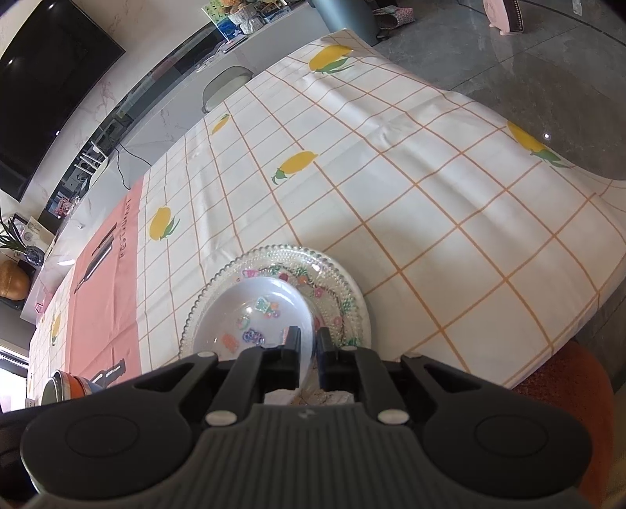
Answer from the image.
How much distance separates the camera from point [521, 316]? About 126 millimeters.
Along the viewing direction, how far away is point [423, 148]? About 207 millimeters.
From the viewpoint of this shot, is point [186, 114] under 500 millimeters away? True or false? False.
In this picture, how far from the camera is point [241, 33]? About 1173 millimeters.
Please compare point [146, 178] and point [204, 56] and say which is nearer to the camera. Point [146, 178].
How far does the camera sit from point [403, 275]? About 173 millimeters.
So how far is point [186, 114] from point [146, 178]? About 1001 millimeters.
